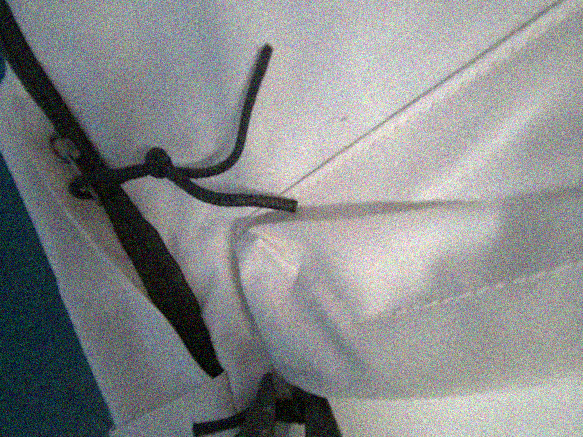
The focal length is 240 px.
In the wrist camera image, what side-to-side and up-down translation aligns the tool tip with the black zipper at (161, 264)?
1.9 inches to the left / 1.4 inches up

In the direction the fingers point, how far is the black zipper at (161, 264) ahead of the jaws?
0.6 inches

